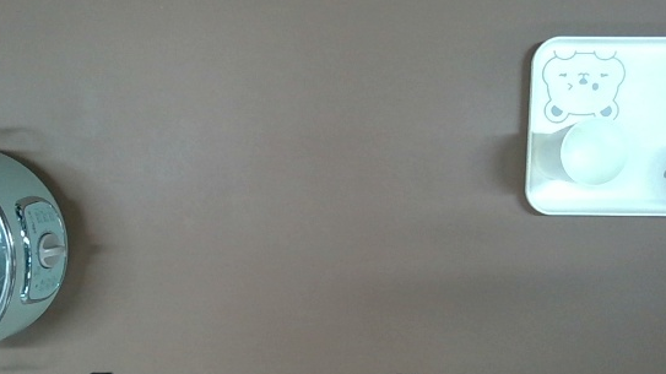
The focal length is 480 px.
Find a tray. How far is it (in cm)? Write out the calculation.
Pixel: (574, 198)
Endpoints: (599, 37), (599, 215)
Span in the image = 215 - 37 = 178 px
Physical span: about 22.2 cm
Distance from the camera = focal length * physical span / span in the image = 480 * 22.2 / 178 = 59.9 cm
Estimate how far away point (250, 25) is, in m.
0.60
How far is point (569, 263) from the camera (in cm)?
61.5
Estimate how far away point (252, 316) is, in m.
0.63
